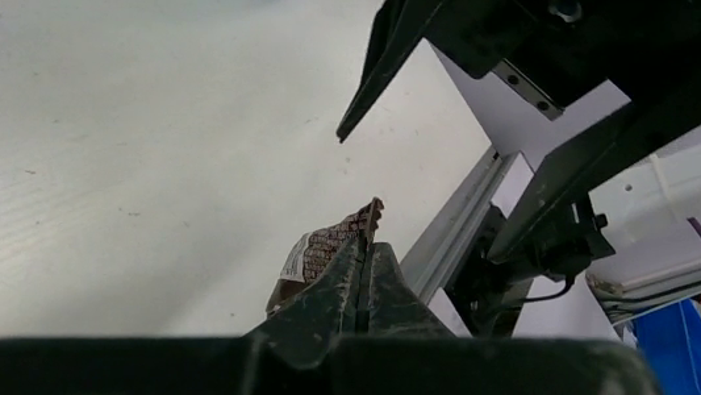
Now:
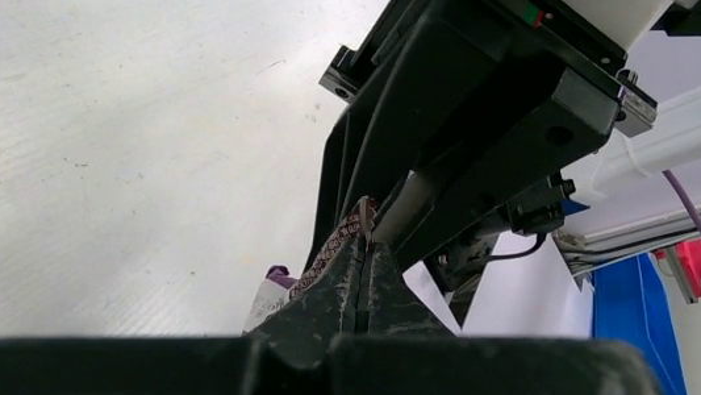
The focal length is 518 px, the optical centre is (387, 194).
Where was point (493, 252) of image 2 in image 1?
[527, 300]
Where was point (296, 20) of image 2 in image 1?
[327, 81]
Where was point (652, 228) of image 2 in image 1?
[693, 273]
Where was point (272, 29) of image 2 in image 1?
[305, 90]
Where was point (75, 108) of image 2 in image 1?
[130, 164]
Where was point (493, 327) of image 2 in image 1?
hidden
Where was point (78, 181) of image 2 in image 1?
[131, 228]
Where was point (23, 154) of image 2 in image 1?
[84, 205]
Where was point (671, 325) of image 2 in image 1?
out of view
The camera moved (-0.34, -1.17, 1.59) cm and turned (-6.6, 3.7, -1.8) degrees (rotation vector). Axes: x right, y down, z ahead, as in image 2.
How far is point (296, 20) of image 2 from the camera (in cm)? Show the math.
Match in image 1: (327, 81)
Lens distortion: small
Without the rotation = (327, 81) rotated by (6.6, -3.7, 1.8) degrees = (295, 13)
Parallax in y = 13 − 20 = -7 px, too small to triangulate
Depth by eye ≈ 47.9 cm
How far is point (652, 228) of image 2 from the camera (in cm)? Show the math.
Match in image 1: (693, 273)
Lens distortion: small
Without the rotation = (693, 273) rotated by (6.6, -3.7, 1.8) degrees = (645, 220)
Parallax in y = 220 − 228 = -8 px, too small to triangulate
Depth by eye ≈ 79.6 cm
